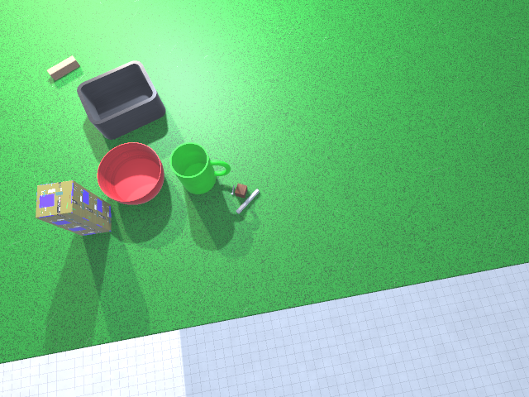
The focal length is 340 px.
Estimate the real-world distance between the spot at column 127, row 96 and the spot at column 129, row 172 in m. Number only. 0.193
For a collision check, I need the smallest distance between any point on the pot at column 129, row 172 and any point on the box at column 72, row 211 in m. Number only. 0.013
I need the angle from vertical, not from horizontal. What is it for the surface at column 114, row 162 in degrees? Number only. 14
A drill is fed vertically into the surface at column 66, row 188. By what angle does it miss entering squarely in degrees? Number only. 0
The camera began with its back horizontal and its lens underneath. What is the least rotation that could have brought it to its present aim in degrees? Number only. 18
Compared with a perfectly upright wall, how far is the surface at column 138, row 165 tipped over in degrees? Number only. 90
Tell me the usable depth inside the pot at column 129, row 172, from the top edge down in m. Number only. 0.053
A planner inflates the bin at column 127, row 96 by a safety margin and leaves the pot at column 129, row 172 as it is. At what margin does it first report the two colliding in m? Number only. 0.058
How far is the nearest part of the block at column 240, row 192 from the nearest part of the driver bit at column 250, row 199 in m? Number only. 0.006
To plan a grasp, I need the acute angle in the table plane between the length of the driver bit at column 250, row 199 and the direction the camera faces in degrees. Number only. 43
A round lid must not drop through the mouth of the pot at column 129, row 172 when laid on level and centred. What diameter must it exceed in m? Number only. 0.123
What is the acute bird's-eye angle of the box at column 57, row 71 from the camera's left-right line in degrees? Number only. 38
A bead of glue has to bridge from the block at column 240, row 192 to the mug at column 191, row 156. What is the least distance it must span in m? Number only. 0.028
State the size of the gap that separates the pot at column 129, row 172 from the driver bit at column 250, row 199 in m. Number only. 0.160
